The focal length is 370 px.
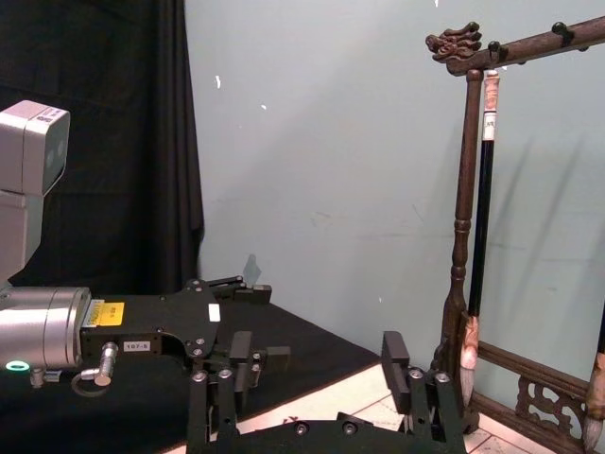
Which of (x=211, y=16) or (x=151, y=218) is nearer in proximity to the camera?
(x=211, y=16)

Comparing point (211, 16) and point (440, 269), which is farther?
point (211, 16)

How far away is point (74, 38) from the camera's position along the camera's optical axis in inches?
29.61

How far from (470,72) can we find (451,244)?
208 mm

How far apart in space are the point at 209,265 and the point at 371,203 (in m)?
0.549

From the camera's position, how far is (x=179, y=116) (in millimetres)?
909

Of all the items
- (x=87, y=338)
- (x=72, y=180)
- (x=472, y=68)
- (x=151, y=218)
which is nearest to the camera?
(x=87, y=338)

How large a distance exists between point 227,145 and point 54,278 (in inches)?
18.14

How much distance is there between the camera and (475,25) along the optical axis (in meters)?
0.302

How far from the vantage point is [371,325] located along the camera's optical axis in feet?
1.786

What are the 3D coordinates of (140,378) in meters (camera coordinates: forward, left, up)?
(0.442, 0.191, -0.181)

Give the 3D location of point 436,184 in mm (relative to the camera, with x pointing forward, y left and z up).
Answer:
(454, -166, 52)

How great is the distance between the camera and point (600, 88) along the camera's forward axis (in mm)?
322

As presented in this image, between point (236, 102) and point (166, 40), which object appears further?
point (166, 40)

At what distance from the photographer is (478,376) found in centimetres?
40.1

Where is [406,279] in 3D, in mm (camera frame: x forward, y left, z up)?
(494, -142, -69)

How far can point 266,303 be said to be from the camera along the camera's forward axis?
0.349 meters

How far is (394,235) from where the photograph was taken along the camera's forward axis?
50.6 cm

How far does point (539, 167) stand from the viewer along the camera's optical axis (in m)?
0.362

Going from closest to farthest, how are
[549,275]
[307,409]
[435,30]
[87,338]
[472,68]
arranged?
[87,338]
[472,68]
[549,275]
[307,409]
[435,30]

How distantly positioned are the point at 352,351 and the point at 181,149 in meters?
0.646

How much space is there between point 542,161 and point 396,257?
0.209 metres

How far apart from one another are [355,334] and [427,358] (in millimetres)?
125
